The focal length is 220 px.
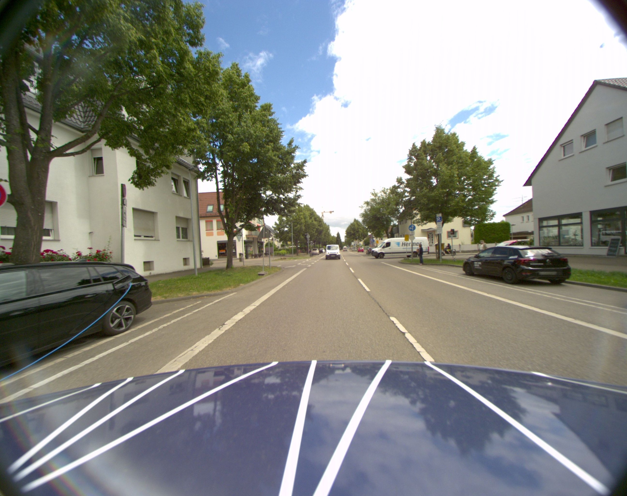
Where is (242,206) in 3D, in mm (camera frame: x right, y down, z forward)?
(-5029, -3043, 15395)

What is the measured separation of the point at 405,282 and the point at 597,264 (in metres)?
11.4

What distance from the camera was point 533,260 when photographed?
7737 mm

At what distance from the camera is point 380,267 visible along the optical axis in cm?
1760

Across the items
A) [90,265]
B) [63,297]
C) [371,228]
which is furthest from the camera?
[371,228]

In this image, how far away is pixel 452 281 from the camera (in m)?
10.0

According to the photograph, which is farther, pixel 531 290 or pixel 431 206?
pixel 431 206

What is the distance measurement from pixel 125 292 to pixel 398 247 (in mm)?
28003

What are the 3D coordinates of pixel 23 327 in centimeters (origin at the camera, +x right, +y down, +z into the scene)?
(-389, 103, 294)

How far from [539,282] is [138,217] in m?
18.5

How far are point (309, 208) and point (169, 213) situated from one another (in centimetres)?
4235

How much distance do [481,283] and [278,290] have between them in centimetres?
858

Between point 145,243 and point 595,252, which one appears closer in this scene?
point 145,243

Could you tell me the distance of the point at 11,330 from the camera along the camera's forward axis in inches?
112

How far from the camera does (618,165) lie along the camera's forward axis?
13.3 meters

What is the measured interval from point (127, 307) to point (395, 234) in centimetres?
4946

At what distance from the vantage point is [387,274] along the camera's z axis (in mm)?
13063

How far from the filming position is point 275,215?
758 inches

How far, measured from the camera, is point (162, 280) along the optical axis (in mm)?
11795

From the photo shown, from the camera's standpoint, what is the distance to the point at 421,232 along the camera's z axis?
119 ft

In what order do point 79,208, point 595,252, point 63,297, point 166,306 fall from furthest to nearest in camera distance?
point 595,252, point 79,208, point 166,306, point 63,297

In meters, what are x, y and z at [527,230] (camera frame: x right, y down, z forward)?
(37.04, -3.38, 38.36)

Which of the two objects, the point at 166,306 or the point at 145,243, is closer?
the point at 166,306
